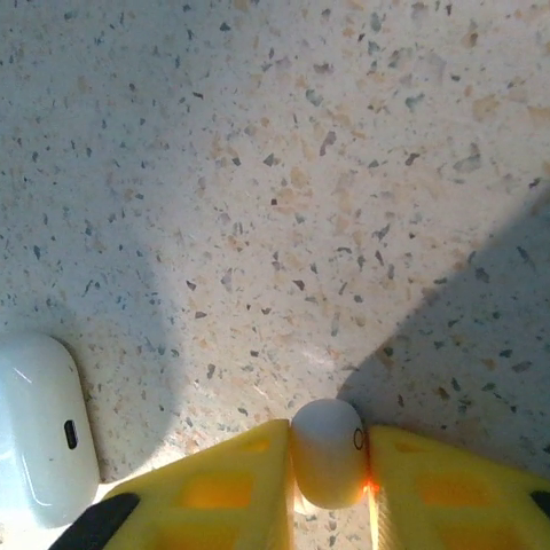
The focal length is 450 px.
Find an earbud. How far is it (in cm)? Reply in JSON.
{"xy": [328, 453], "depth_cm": 8.5}
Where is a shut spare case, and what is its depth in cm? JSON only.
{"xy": [15, 423], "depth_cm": 12.3}
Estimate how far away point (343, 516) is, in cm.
10.0
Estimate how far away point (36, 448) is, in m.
0.123
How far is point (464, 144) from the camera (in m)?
0.076
